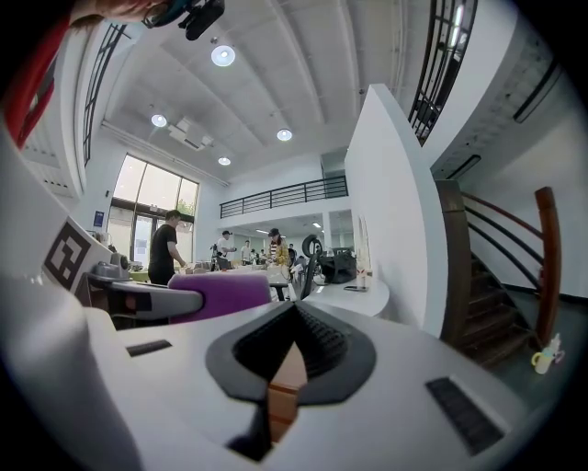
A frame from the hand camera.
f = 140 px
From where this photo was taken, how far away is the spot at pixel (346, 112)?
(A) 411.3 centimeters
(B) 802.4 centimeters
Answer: (A)
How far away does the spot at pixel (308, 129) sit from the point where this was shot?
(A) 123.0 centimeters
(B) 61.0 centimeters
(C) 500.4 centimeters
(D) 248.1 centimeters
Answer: (C)
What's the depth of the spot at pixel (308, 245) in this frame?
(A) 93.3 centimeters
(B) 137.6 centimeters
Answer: (A)
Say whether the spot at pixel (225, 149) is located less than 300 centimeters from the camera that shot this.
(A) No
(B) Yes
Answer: (A)
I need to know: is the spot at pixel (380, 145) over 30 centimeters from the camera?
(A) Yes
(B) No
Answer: (A)
